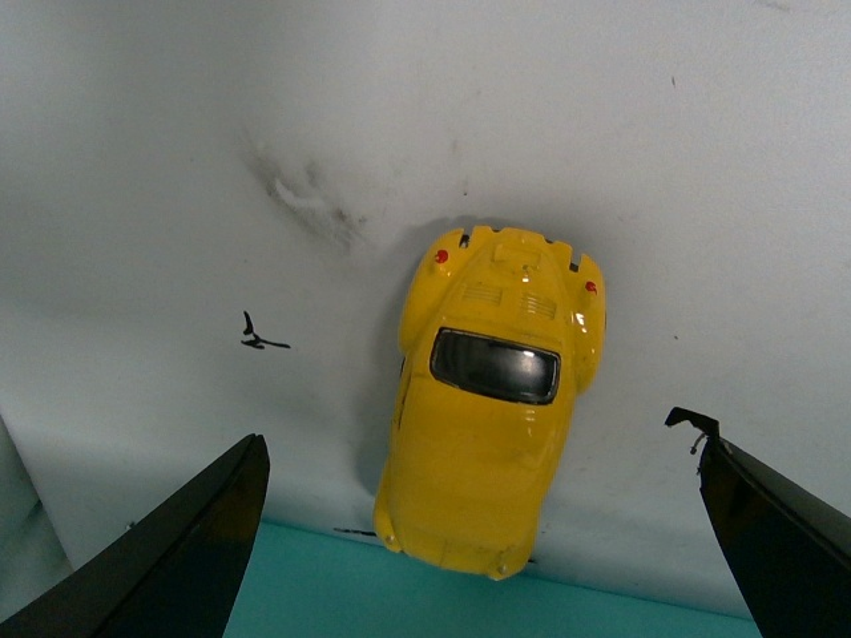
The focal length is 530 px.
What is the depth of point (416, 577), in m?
0.18
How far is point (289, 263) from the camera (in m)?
0.14
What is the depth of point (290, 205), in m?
0.13
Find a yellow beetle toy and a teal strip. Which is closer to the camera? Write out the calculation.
Yellow beetle toy: at (492, 400), depth ≈ 10.7 cm
Teal strip: at (400, 605), depth ≈ 16.8 cm
Depths: 10.7 < 16.8
Answer: yellow beetle toy
